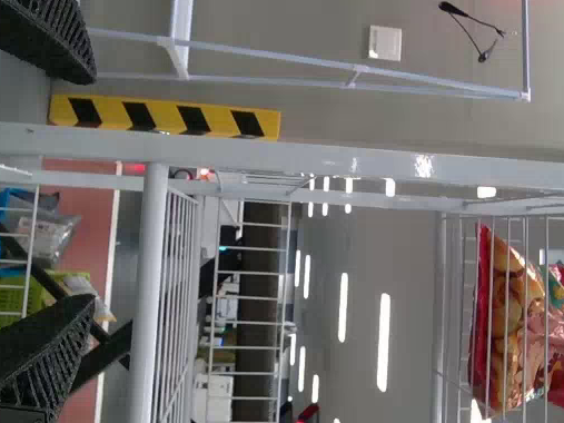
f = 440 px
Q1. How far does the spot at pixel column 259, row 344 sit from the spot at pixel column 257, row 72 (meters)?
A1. 1.20 meters.

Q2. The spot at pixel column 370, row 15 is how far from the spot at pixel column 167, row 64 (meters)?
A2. 0.75 meters.

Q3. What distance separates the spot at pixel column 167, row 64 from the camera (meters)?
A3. 1.47 meters.

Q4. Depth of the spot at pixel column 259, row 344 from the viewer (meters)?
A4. 0.47 meters.

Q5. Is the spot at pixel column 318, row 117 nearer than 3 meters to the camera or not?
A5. Yes.

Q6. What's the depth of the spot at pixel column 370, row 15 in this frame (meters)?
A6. 1.55 meters.

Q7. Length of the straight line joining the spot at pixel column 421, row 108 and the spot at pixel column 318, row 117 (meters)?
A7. 0.37 meters.

